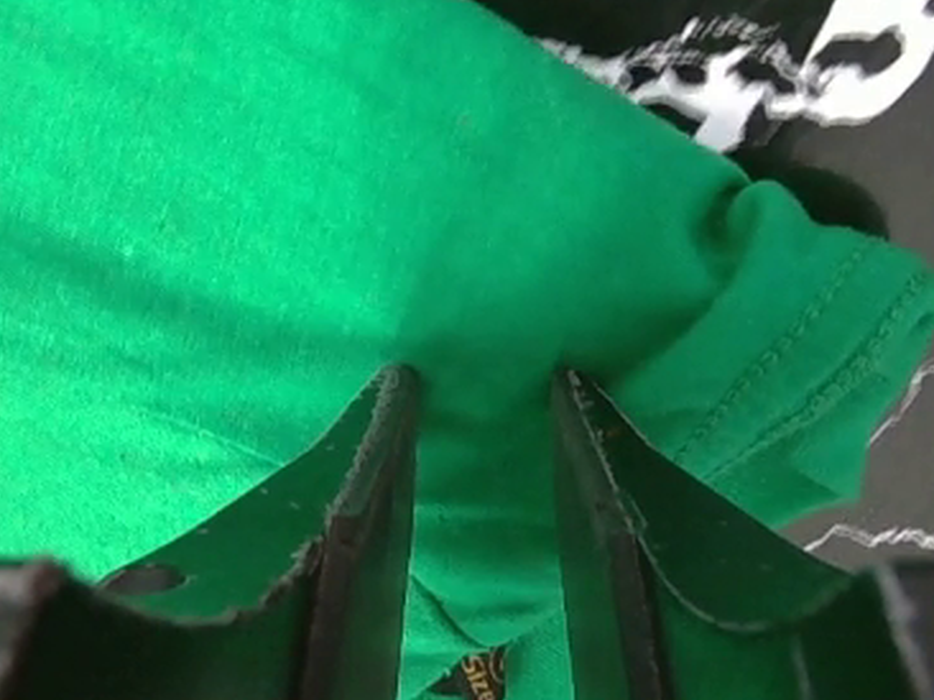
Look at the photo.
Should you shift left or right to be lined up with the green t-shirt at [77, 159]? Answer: Left
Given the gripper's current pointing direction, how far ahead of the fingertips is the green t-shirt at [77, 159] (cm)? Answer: Approx. 2.1cm
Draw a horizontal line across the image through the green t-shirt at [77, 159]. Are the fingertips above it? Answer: No
